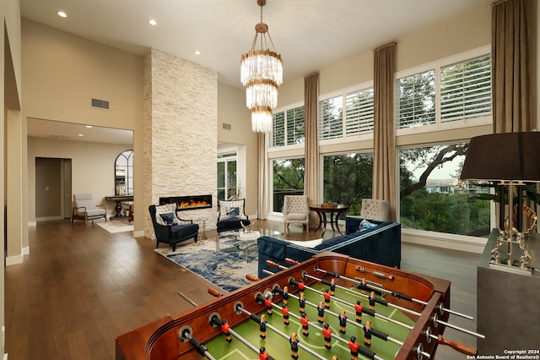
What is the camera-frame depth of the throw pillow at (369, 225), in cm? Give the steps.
Edge pixels: (358, 230), (377, 225)
Real span across the line of sight ≈ 31.7 cm
Span in the image = √((377 − 358)² + (230 − 225)²) = 20 px
Focal length ≈ 240 px
Depth = focal length × real span ÷ span in the image = 240 × 31.7 ÷ 20 = 380.4 cm
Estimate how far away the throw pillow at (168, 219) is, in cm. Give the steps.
Edge pixels: (160, 217), (175, 217)
Real span across the line of sight ≈ 30.8 cm
Span in the image = 175 − 160 = 15 px
Depth = focal length × real span ÷ span in the image = 240 × 30.8 ÷ 15 = 492.8 cm
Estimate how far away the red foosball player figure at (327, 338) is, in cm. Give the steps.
Edge pixels: (325, 324), (330, 349)
Real span across the line of sight ≈ 10.2 cm
Span in the image = √((330 − 325)² + (349 − 324)²) = 25 px
Depth = focal length × real span ÷ span in the image = 240 × 10.2 ÷ 25 = 97.9 cm
